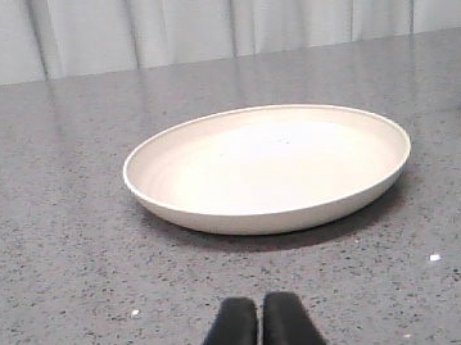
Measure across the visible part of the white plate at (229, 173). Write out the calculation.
Actual size ≈ 18.3 cm
Edge pixels: (125, 184), (408, 156)
Size in the image = √((408 − 125)² + (184 − 156)²) = 284 px
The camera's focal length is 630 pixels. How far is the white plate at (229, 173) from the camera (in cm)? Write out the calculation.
Distance from the camera = focal length × actual size ÷ size in the image = 630 × 18.3 ÷ 284 = 40.6 cm
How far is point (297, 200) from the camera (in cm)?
39.0
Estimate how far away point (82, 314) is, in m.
0.315
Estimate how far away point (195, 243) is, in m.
0.367
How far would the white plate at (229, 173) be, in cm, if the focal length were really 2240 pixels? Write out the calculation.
Distance from the camera = focal length × actual size ÷ size in the image = 2240 × 18.3 ÷ 284 = 144.3 cm
